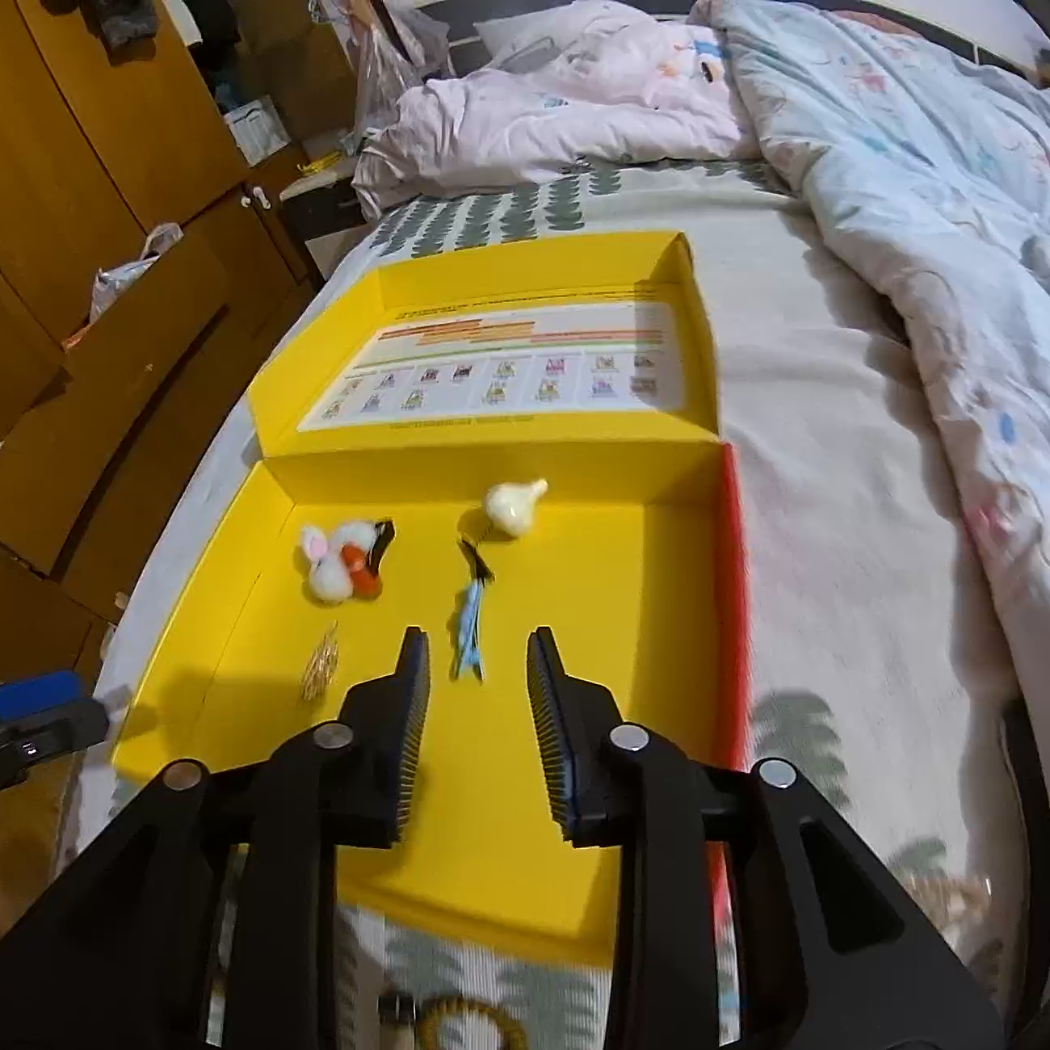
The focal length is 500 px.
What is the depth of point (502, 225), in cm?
57.4
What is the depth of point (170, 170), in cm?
90.3
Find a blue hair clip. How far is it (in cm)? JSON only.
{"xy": [469, 631], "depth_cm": 26.0}
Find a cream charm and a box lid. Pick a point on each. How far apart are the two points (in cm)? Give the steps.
Cream charm: pixel (514, 506), depth ≈ 28.4 cm
Box lid: pixel (504, 372), depth ≈ 34.2 cm
Difference in the image plane ≈ 9.6 cm
Depth difference = 34.2 − 28.4 = 5.8 cm
Distance = √(difference in the image plane² + depth difference²) = √(9.6² + 5.8²) = 11.2 cm
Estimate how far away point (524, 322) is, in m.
0.40
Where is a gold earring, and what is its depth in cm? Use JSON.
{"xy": [320, 673], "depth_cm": 27.7}
